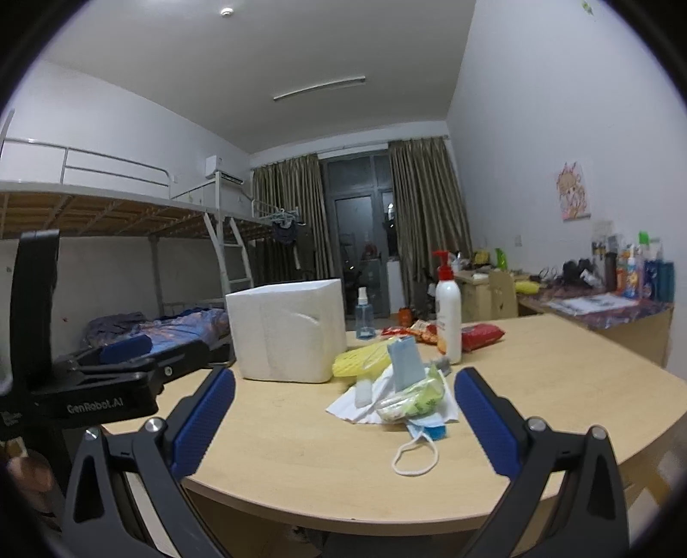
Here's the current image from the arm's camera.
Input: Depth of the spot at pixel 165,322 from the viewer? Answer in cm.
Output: 145.2 centimeters
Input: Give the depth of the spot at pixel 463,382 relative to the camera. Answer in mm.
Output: 98 millimeters
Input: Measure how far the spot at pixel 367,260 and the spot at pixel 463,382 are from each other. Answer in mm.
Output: 3999 millimeters
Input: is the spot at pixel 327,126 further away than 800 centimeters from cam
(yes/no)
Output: no
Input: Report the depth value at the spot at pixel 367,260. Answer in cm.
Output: 404.9 centimeters
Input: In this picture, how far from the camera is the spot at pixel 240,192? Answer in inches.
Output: 151.4 inches
